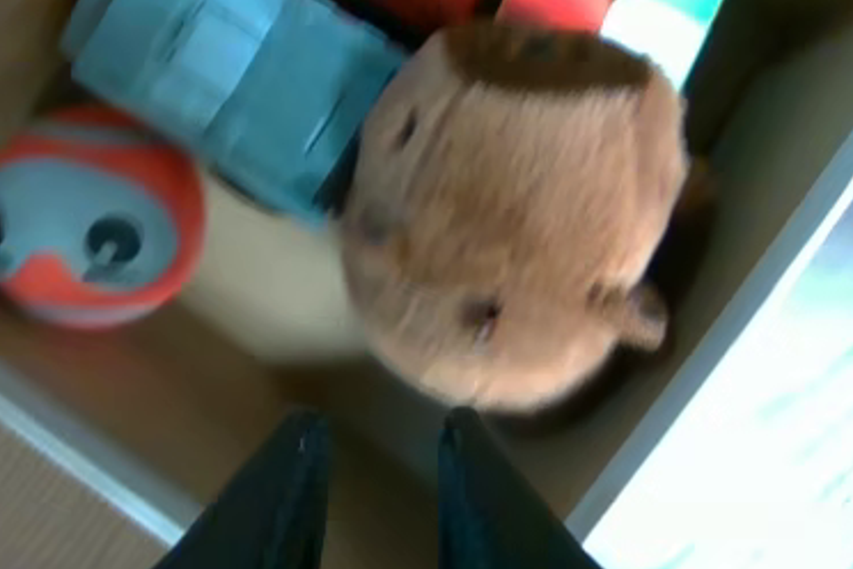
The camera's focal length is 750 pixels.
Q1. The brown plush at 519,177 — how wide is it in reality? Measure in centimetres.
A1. 6.0 centimetres

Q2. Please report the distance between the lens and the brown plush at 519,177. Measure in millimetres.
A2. 140 millimetres

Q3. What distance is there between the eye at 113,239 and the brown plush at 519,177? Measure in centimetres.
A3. 10.1 centimetres

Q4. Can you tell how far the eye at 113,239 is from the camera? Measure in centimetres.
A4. 18.1 centimetres

